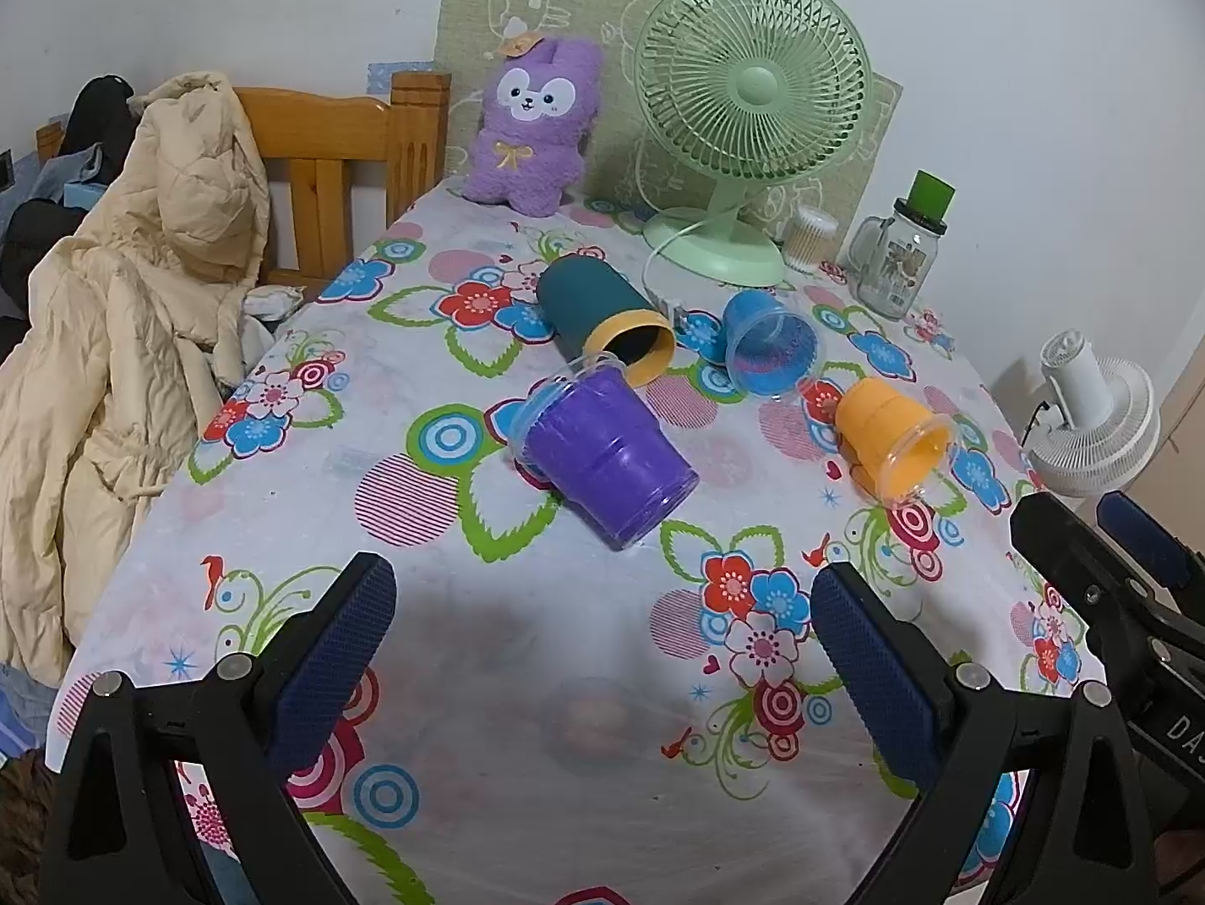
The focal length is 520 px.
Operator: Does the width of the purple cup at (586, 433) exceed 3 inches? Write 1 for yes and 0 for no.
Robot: 0
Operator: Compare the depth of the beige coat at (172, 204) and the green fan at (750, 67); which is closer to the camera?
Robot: The green fan
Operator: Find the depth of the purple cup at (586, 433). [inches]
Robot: 10.1 inches
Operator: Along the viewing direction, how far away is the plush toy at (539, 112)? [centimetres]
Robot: 50.3 centimetres
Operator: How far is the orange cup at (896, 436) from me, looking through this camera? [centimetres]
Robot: 30.0 centimetres
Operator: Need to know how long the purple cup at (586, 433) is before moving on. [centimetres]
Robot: 9.3 centimetres
